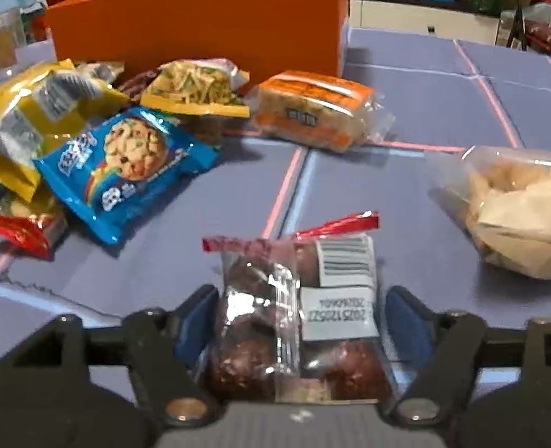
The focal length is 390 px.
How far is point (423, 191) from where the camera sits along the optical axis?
8.70 inches

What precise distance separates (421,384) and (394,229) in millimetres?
142

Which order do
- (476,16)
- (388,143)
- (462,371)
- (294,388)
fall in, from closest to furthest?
(462,371) < (294,388) < (388,143) < (476,16)

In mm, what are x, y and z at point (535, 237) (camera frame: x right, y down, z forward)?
(107, 7, 138)

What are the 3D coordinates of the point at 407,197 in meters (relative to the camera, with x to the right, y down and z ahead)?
(0.076, -0.015, 0.219)

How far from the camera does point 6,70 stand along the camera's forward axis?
0.472 meters

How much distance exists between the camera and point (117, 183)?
20.2cm

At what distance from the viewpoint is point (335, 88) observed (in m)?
0.243

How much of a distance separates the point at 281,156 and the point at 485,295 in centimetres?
15.2

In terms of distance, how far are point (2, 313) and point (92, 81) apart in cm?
14.3

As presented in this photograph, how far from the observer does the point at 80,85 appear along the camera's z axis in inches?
8.18

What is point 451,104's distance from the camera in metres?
0.310

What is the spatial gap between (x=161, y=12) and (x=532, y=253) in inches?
12.23

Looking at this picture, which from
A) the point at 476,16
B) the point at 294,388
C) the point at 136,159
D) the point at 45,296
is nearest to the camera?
the point at 294,388

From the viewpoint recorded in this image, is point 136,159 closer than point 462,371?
No

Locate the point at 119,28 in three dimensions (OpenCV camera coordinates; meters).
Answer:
(-0.141, -0.169, 0.299)

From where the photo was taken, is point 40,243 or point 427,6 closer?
point 40,243

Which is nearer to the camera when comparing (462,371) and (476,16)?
(462,371)

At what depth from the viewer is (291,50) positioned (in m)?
0.289

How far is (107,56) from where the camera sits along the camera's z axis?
32.0 cm

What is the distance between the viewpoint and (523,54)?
17.28 inches

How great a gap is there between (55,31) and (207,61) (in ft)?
0.652

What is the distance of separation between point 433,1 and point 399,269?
4.979 feet
